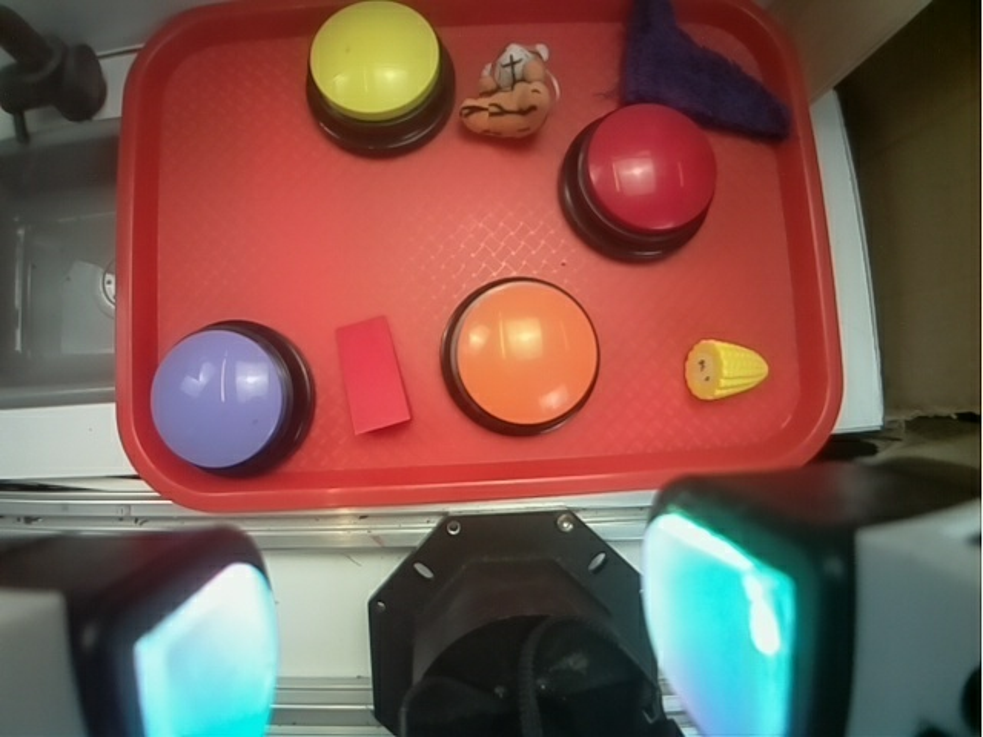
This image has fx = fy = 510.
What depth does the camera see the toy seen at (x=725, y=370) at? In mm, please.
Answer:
270mm.
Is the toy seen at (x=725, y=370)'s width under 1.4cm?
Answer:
No.
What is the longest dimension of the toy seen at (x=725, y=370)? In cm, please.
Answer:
4.5cm.
